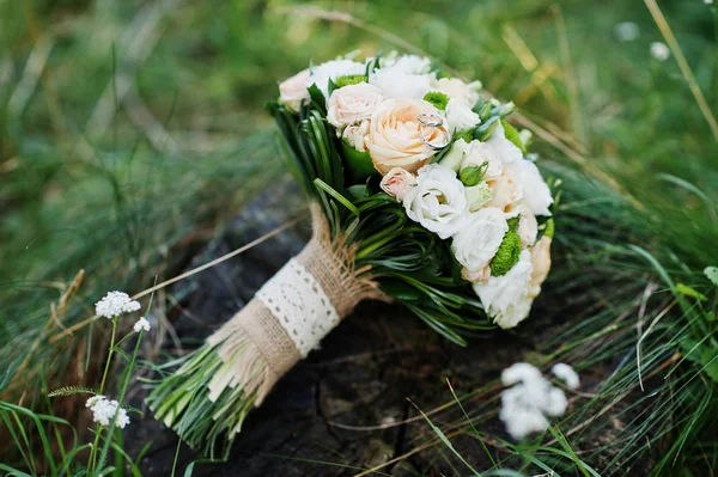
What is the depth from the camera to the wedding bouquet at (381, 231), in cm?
86.4
